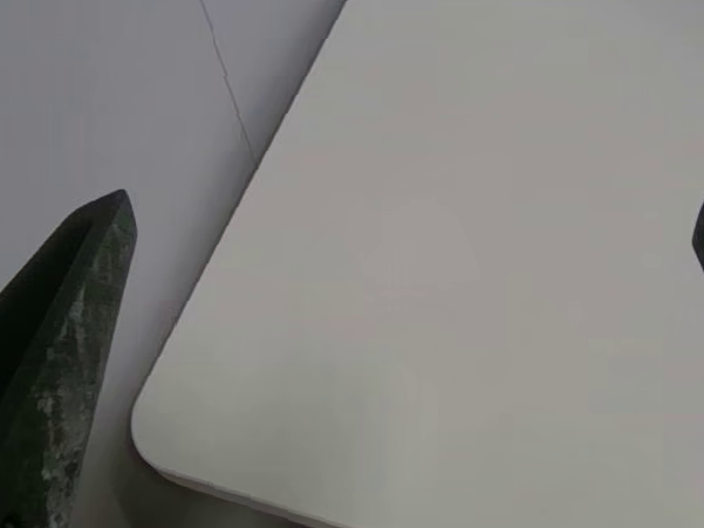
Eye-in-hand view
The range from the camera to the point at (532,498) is 0.316 metres.
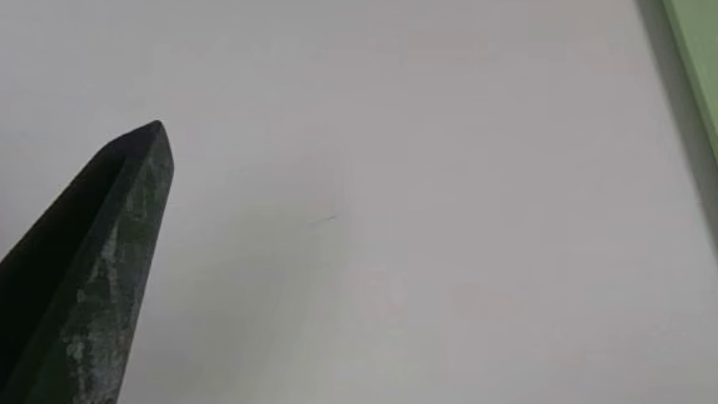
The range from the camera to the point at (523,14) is 0.322 metres.
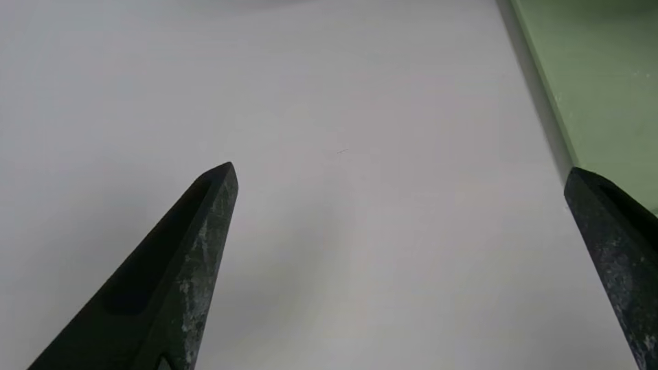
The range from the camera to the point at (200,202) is 0.106 metres.
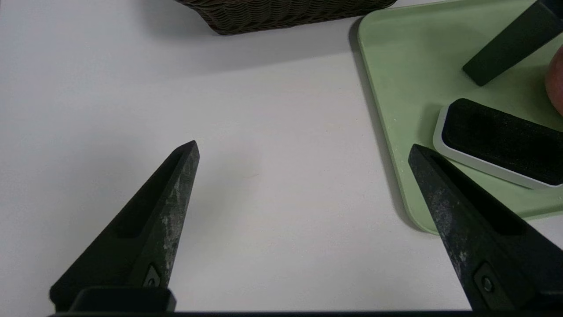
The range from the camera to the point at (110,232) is 0.076 metres.
